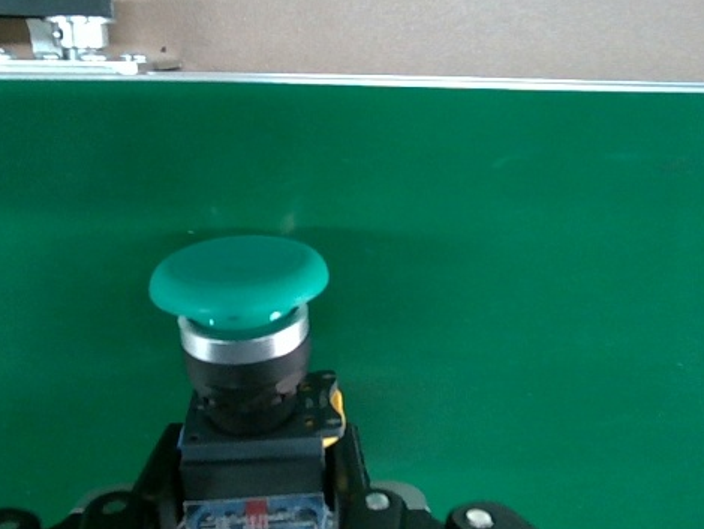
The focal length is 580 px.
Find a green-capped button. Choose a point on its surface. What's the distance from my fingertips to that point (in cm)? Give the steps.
Where the fingertips would meet: at (261, 457), depth ≈ 16.4 cm
Green-capped button: at (231, 282), depth ≈ 13.1 cm
Ahead = object depth − fingertip depth = 13.1 − 16.4 = -3.3 cm
Right of the fingertips ≈ -0.5 cm
Down from the fingertips ≈ -5.2 cm
Distance = √(ahead² + right² + down²) = √((-3.3)² + (-0.5)² + (-5.2)²) = 6.2 cm
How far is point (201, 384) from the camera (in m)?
0.133
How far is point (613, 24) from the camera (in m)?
0.209
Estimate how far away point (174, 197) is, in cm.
15.2
